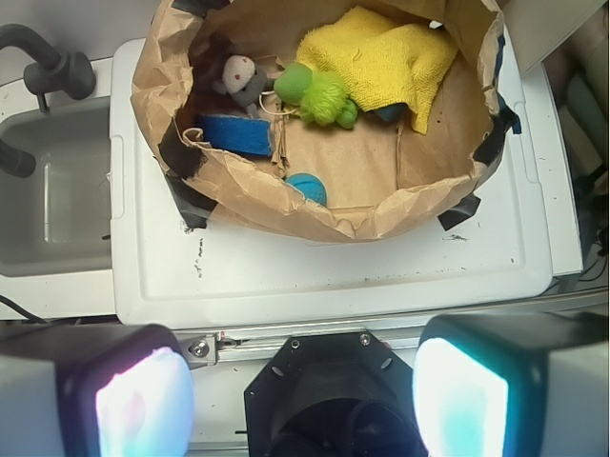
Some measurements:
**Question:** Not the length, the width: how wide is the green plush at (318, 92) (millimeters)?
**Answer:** about 42 millimetres

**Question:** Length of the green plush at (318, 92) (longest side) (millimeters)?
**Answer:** about 73 millimetres

